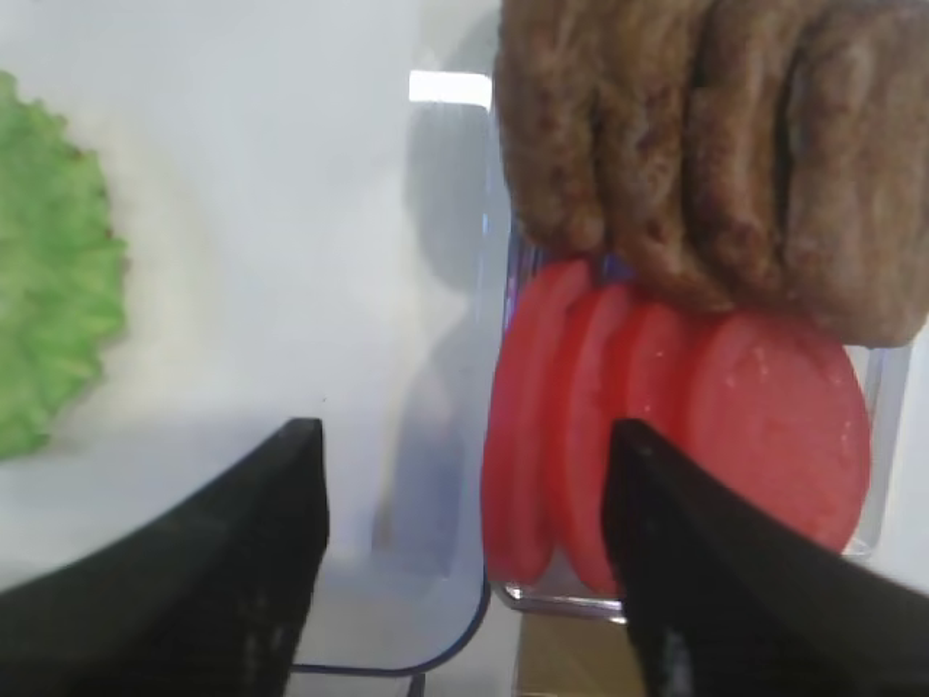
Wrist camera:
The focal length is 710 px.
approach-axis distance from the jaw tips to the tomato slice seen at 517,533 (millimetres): 25
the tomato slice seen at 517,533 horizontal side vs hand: right
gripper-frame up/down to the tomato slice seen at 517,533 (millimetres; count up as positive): -32
